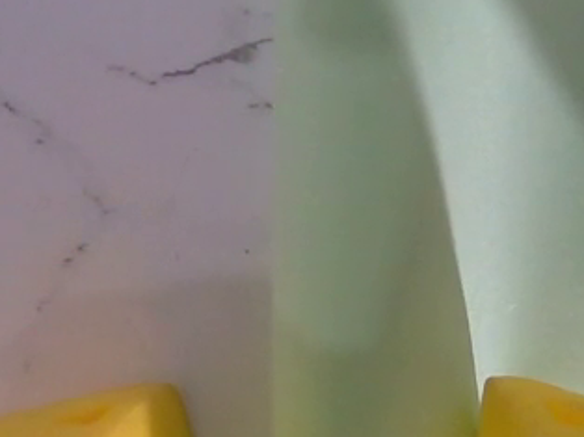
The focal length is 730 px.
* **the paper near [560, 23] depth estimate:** 85 mm.
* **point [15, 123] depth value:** 81 mm.
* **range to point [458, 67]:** 85 mm.
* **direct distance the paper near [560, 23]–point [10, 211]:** 68 mm.
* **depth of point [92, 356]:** 88 mm.
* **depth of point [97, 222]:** 85 mm.
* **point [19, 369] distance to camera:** 88 mm.
